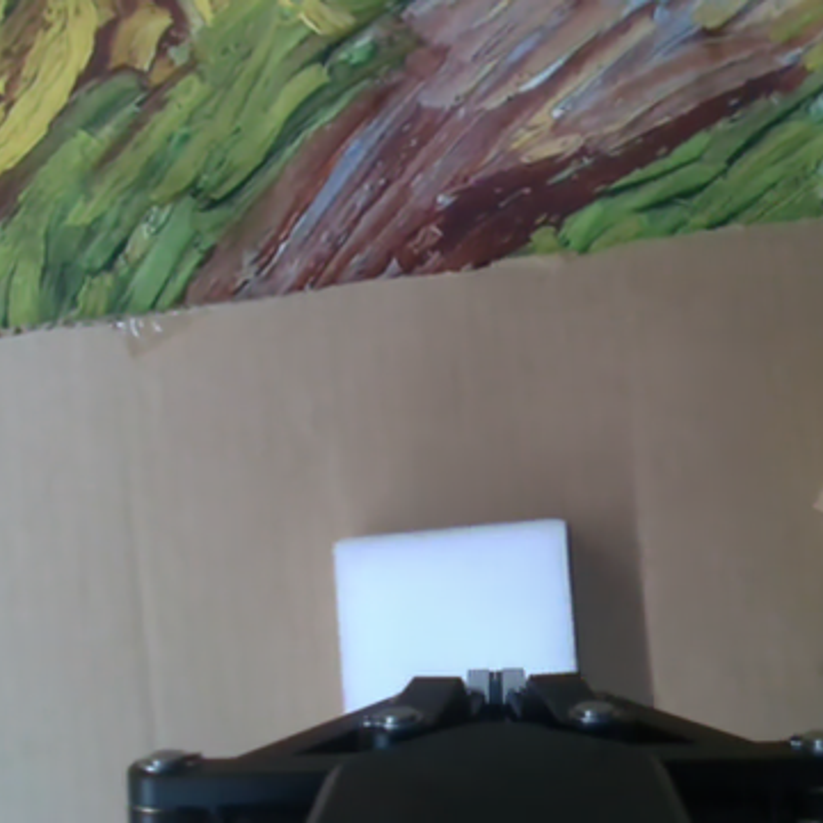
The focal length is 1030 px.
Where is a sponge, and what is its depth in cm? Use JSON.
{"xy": [458, 606], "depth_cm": 29.8}
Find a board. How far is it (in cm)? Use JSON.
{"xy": [53, 549], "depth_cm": 33.5}
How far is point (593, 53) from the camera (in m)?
0.352
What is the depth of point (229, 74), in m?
0.350
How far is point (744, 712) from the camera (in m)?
0.329
